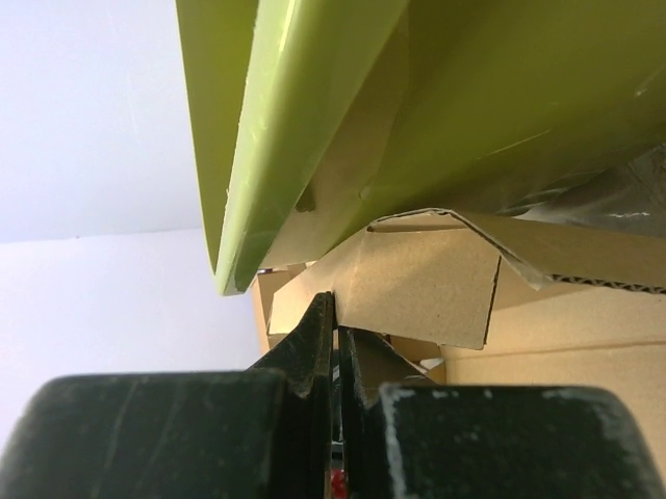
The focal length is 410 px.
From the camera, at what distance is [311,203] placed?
10.1 cm

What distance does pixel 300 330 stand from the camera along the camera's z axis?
0.108 m

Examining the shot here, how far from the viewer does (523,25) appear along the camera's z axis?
0.225 ft

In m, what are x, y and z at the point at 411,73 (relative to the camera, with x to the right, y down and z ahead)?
(0.012, -0.030, 0.068)

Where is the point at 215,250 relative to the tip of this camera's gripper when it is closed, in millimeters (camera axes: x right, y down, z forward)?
(-61, -21, 56)

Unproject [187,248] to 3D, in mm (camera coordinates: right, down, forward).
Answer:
(-334, -15, 889)

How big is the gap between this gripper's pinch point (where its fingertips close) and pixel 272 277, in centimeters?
49.8

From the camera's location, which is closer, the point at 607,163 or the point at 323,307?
the point at 323,307

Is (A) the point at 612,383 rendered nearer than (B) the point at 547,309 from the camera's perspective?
Yes

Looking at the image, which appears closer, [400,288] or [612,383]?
[400,288]

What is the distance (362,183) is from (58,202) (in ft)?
2.632

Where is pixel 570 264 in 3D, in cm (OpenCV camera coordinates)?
(5.2, 0.2, 9.2)

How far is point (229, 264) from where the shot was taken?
0.389 ft

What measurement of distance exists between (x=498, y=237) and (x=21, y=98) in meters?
0.651

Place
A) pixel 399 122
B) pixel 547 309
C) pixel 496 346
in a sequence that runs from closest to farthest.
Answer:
pixel 399 122
pixel 547 309
pixel 496 346

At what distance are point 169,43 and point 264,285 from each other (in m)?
0.349

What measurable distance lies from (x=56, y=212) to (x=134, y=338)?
0.272 meters

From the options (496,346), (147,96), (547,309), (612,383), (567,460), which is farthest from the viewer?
(147,96)

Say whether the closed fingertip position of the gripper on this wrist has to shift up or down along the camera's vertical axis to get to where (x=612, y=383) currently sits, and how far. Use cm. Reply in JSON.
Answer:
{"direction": "down", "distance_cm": 4.3}

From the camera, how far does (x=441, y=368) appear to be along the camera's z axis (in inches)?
13.02

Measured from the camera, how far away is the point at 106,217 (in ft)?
2.610

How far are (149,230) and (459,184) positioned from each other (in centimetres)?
88.0

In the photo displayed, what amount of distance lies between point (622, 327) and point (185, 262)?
83.0cm

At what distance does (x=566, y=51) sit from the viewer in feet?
0.255

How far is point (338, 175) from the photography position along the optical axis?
91 mm

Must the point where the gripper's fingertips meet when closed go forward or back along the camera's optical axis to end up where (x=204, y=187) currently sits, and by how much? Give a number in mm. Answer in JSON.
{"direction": "forward", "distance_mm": 77}

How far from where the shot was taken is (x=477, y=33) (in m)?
0.066
